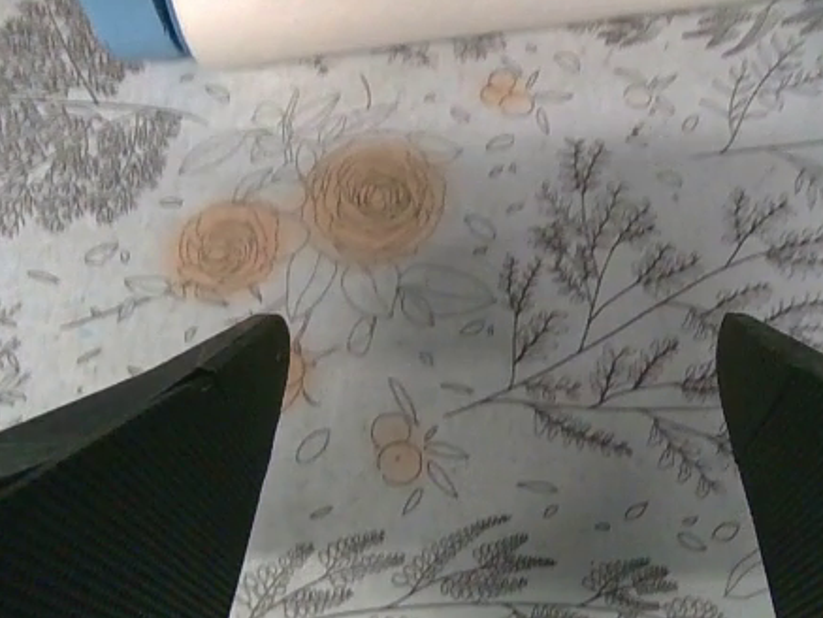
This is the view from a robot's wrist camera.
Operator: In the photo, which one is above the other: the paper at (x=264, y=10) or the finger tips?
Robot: In the photo, the paper at (x=264, y=10) is above the finger tips.
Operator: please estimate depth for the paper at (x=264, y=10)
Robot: Maybe 18.8 centimetres.
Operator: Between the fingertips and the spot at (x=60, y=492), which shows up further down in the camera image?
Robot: In the camera image, the spot at (x=60, y=492) appears further down.
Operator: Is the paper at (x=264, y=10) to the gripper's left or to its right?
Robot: Left, I think.
